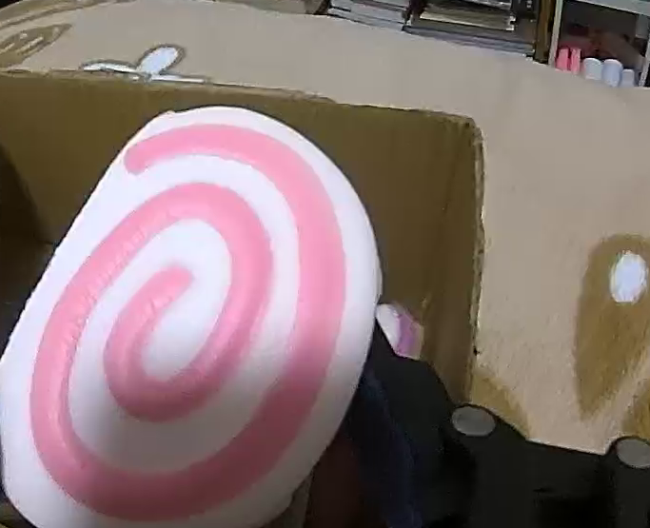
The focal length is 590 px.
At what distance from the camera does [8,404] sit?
0.08m

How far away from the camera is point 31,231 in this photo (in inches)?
10.40

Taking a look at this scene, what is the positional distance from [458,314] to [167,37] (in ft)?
1.27

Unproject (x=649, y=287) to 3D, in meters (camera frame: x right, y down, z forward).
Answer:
(0.153, 0.018, 0.245)

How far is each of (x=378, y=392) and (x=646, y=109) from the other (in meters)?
0.38

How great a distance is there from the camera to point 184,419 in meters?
0.08

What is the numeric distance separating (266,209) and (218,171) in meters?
0.01

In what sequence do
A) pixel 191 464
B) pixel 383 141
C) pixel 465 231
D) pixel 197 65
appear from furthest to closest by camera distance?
pixel 197 65, pixel 383 141, pixel 465 231, pixel 191 464

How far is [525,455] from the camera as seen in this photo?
0.08 meters

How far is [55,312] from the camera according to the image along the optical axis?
0.09m

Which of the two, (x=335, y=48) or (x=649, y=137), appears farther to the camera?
(x=335, y=48)

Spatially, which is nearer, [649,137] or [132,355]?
[132,355]

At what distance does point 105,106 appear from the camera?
7.52 inches

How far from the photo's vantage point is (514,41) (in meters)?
1.00

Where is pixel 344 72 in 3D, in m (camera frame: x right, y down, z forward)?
(0.017, -0.134, 0.402)

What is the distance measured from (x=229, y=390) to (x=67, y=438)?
1.00 inches

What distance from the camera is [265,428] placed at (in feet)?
0.28

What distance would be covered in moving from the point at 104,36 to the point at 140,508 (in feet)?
1.48

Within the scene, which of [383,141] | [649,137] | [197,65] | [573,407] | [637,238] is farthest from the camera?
[197,65]

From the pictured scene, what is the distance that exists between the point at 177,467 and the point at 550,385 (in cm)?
19.5

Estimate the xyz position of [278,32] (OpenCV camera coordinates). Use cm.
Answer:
(-3.4, -18.4, 44.5)

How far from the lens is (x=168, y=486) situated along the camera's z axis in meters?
0.08

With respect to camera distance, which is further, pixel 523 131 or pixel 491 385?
pixel 523 131
